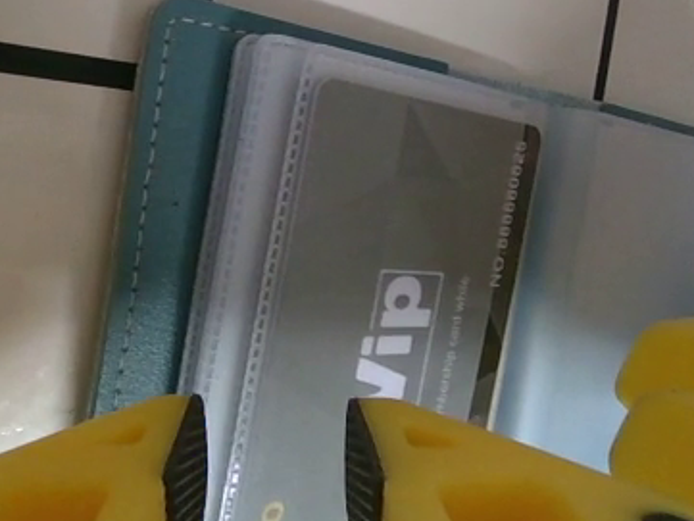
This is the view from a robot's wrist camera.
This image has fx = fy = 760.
Question: Figure out the three-component gripper-frame offset to the dark grey VIP card at (404, 247).
1. left: 21 millimeters, then up: 2 millimeters, then forward: 38 millimeters
2. right: 21 millimeters, then up: 2 millimeters, then forward: 38 millimeters
Answer: 2.

